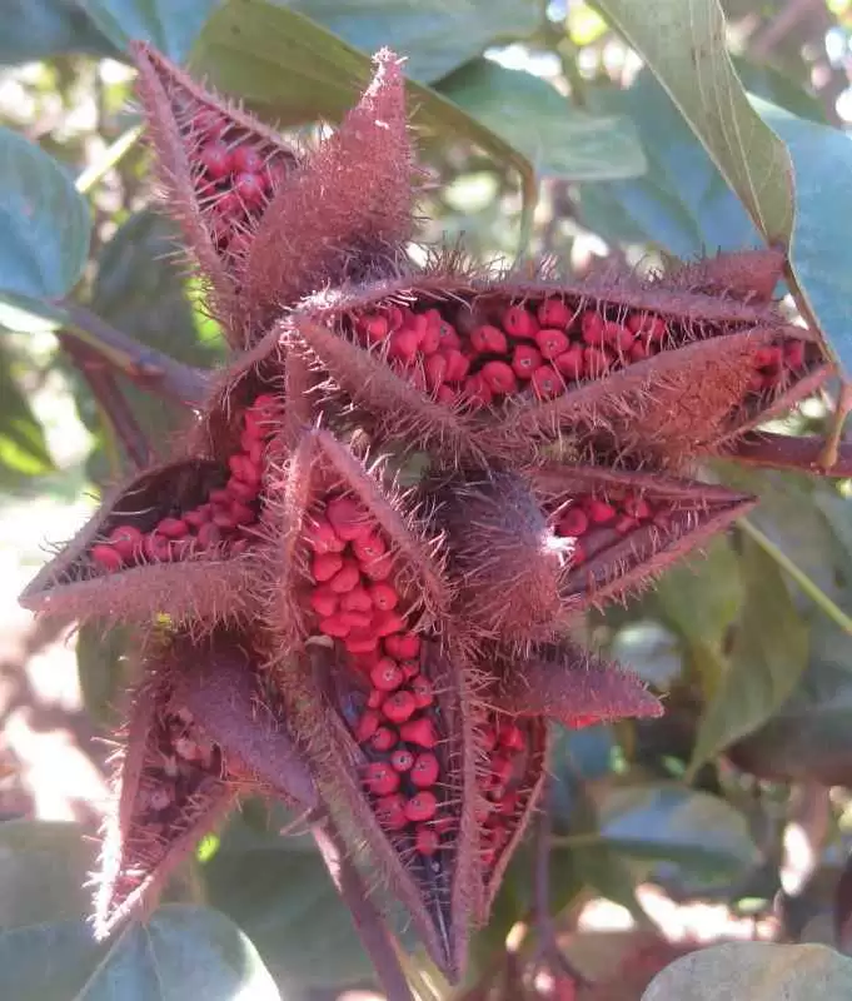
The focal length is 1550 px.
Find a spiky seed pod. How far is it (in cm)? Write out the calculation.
Position in the image: (558, 360)
Opposite edges: (307, 353), (828, 372)
Size in the image = sqrt((828 - 307)**2 + (372 - 353)**2) = 521 px
Actual size ~ 5.0 cm
Depth = focal length * actual size / size in the image = 1550 * 5.0 / 521 = 14.9 cm
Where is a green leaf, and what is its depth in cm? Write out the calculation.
Position in the image: (755, 658)
Opposite edges: (692, 773), (777, 566)
Size in the image = sqrt((777 - 692)**2 + (773 - 566)**2) = 224 px
Actual size ~ 3.3 cm
Depth = focal length * actual size / size in the image = 1550 * 3.3 / 224 = 22.8 cm
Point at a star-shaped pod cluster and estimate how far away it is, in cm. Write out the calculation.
Position in the image: (373, 564)
Opposite edges: (104, 934), (398, 64)
Size in the image = sqrt((398 - 104)**2 + (934 - 64)**2) = 918 px
Actual size ~ 8.7 cm
Depth = focal length * actual size / size in the image = 1550 * 8.7 / 918 = 14.7 cm
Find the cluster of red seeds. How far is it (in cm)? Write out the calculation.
Position in the image: (527, 350)
Opposite edges: (358, 335), (801, 354)
Size in the image = sqrt((801 - 358)**2 + (354 - 335)**2) = 443 px
Actual size ~ 4.3 cm
Depth = focal length * actual size / size in the image = 1550 * 4.3 / 443 = 15.0 cm
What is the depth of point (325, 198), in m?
0.146
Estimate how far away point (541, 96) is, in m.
0.224
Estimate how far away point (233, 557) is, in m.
0.140
